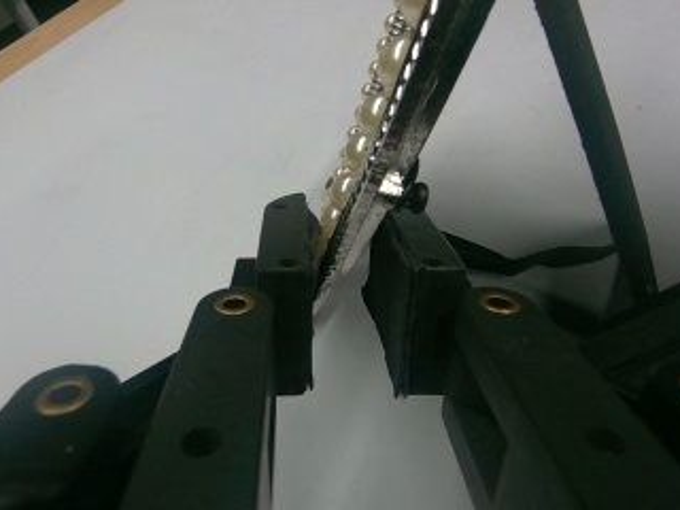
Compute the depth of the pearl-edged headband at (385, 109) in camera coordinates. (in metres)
It's about 0.08 m away.
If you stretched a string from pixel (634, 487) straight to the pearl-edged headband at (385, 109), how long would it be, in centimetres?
Roughly 6 cm.
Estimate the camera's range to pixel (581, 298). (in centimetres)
I'd say 16 cm.
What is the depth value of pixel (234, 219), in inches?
About 8 in.
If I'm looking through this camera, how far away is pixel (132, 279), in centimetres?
It's about 18 cm away.
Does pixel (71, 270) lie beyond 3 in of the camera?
Yes.
